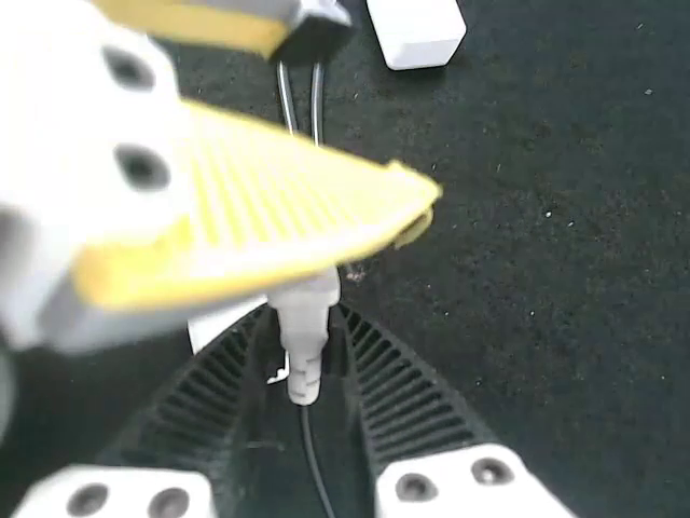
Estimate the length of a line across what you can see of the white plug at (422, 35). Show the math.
Actual size ~ 3.5 cm
Endpoints: (377, 35), (464, 35)
Size in the image = 464 - 377 = 87 px
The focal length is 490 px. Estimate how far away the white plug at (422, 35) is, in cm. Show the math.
Depth = focal length * actual size / size in the image = 490 * 3.5 / 87 = 19.7 cm
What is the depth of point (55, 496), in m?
0.068
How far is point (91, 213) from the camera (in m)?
0.035
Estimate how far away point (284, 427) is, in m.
0.174
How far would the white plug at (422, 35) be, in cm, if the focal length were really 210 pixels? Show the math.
Depth = focal length * actual size / size in the image = 210 * 3.5 / 87 = 8.4 cm
